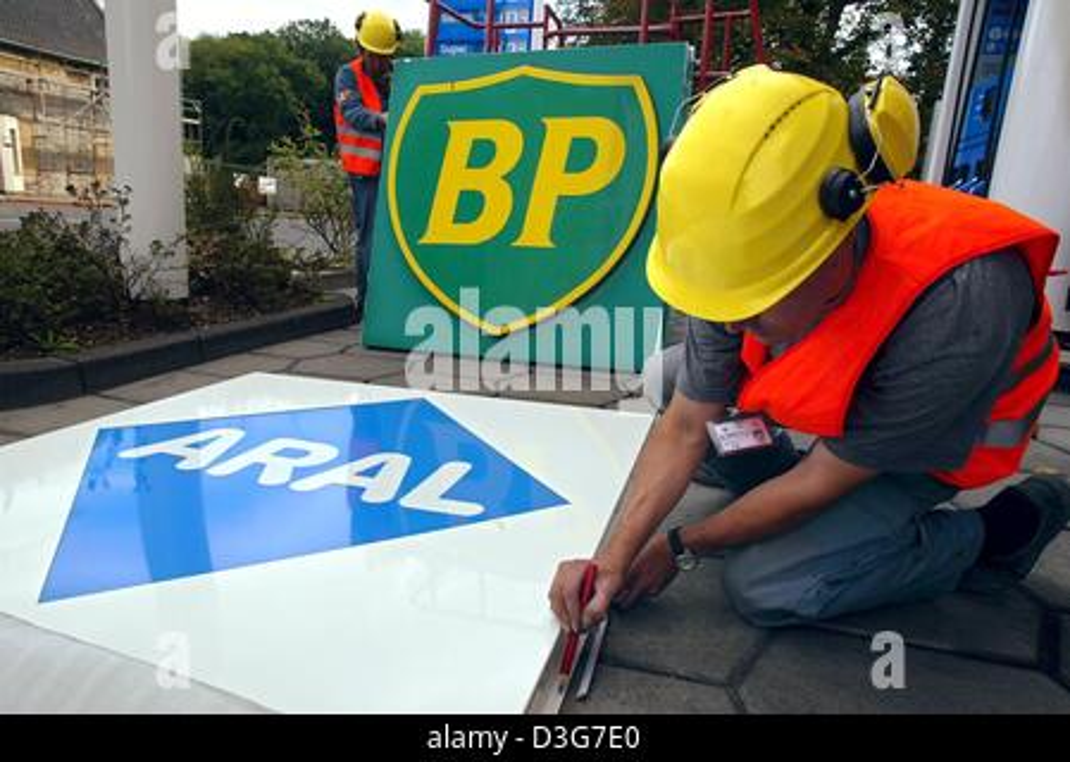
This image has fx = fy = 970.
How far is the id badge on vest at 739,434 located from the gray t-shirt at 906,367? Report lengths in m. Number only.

0.277

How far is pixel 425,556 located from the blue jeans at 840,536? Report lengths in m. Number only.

0.664

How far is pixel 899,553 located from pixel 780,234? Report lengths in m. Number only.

0.584

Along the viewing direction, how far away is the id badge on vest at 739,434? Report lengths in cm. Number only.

145.5

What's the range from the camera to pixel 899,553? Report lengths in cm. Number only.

145.7

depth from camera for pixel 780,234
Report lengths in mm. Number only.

1158

